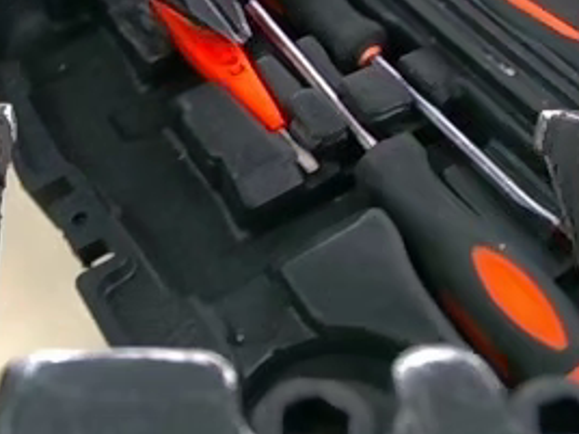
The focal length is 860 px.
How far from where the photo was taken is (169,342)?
22.7 centimetres

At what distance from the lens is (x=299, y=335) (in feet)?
0.770

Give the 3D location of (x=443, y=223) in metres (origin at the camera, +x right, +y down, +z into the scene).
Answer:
(0.042, 0.001, 0.241)

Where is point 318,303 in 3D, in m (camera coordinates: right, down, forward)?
(0.008, 0.022, 0.234)

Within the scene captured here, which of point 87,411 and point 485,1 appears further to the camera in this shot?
point 485,1

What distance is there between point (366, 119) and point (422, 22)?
0.045m

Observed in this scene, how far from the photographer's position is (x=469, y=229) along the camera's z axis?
0.785 ft

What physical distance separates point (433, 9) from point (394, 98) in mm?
39

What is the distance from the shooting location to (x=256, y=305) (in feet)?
0.798

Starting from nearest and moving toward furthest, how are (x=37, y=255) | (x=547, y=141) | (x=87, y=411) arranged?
(x=87, y=411) < (x=547, y=141) < (x=37, y=255)

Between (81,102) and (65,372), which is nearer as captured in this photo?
(65,372)

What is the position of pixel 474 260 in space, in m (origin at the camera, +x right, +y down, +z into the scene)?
(0.049, 0.011, 0.235)

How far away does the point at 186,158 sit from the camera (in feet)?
0.927

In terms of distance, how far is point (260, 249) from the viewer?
0.856 feet

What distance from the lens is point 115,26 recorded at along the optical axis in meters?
0.308

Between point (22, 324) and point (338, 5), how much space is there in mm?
150

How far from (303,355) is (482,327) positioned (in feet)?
0.153

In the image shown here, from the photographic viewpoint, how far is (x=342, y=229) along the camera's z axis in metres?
0.245

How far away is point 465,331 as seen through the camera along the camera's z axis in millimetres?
234

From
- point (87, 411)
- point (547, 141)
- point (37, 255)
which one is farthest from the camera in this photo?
point (37, 255)

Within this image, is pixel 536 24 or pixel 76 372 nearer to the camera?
pixel 76 372

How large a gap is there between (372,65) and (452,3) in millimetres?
37

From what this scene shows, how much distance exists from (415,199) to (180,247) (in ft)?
0.236
